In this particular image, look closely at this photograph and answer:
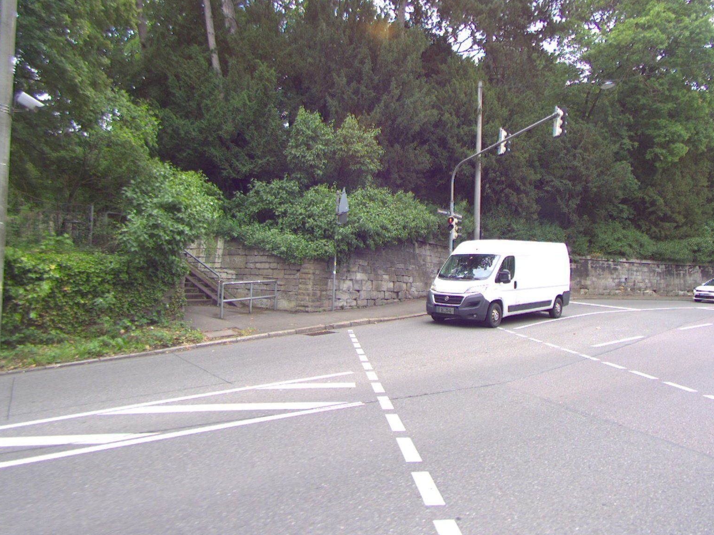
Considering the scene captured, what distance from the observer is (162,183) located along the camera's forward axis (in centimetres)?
1034

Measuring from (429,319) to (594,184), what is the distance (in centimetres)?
1826

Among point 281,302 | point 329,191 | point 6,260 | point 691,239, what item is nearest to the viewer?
point 6,260

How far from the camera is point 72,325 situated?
9505 millimetres

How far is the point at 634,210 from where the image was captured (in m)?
32.8

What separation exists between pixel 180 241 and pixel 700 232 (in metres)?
34.1

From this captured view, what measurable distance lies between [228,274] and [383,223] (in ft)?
18.0

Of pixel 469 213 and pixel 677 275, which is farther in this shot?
pixel 677 275

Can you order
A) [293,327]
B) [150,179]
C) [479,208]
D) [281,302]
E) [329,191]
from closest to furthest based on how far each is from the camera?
1. [293,327]
2. [150,179]
3. [281,302]
4. [329,191]
5. [479,208]

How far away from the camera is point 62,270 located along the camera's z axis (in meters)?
9.40

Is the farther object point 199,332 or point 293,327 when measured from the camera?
point 293,327

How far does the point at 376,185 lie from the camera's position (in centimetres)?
1947

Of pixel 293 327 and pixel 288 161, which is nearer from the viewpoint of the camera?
pixel 293 327

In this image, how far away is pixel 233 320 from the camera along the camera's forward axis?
11.6 metres

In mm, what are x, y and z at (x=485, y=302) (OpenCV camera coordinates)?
(3514, 923, 12629)

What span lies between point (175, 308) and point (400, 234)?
8.49 m

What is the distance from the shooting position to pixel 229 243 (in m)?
15.3

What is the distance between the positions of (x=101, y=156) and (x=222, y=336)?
22.8 feet

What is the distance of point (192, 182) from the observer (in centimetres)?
1187

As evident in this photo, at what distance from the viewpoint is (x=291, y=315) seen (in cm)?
1270

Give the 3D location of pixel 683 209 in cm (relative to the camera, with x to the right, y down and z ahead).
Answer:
(2299, -394, 3238)

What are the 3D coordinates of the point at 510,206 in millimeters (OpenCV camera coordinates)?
(8171, -3141, 24494)

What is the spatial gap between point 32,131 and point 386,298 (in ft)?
37.1
